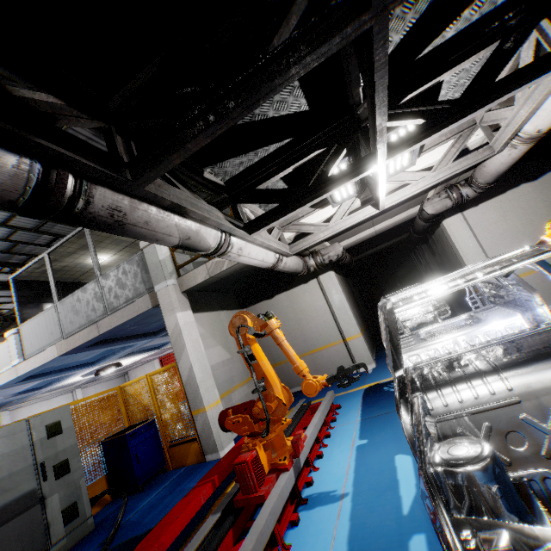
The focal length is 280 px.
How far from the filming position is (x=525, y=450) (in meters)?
1.54

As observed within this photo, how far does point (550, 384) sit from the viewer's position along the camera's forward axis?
1.56 meters

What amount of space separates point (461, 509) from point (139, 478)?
664cm

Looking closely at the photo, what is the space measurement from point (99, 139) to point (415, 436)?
1027cm

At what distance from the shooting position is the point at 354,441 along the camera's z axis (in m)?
4.31

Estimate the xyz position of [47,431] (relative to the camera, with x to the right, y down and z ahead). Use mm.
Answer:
(-4046, 2776, 4895)

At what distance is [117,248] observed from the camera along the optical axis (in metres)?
10.4

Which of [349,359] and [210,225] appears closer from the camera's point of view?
[210,225]

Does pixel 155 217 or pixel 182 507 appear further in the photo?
pixel 182 507

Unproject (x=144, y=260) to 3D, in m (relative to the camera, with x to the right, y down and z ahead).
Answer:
(-3.55, -0.41, 7.45)

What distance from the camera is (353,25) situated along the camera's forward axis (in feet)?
5.20

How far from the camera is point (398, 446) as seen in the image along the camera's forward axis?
3.69 metres

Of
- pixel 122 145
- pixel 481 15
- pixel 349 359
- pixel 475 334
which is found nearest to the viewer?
pixel 122 145

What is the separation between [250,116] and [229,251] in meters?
1.68

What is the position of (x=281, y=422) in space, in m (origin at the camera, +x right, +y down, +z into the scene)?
(0.09, 2.08, 3.90)

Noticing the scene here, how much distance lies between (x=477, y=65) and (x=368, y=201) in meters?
2.55

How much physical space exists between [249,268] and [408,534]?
20.4ft

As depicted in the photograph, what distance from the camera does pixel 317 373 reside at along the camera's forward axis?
29.9 feet

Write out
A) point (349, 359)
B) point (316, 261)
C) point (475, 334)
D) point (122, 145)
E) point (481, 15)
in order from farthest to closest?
point (349, 359) → point (316, 261) → point (475, 334) → point (481, 15) → point (122, 145)

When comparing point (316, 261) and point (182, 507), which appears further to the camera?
point (316, 261)

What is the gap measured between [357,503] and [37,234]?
13.9 m

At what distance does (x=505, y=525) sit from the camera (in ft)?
3.34

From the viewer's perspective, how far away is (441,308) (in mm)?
7961
